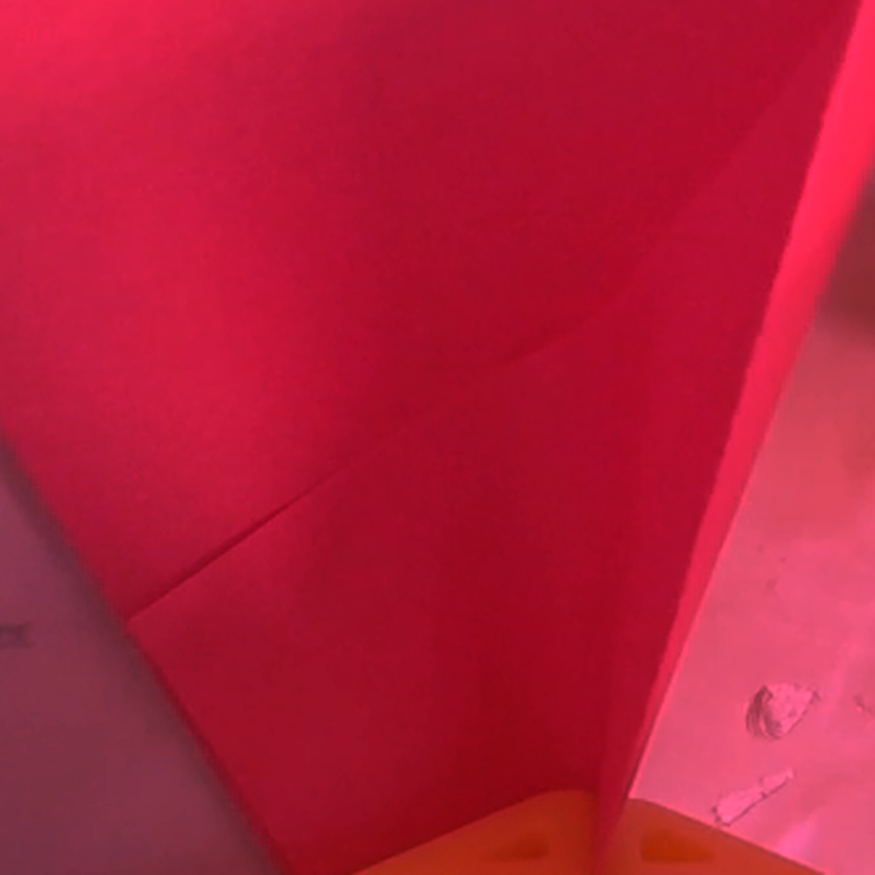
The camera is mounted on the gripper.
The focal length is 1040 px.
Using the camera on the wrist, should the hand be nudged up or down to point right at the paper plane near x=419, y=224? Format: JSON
{"value": "up"}

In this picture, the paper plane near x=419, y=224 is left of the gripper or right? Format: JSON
{"value": "left"}

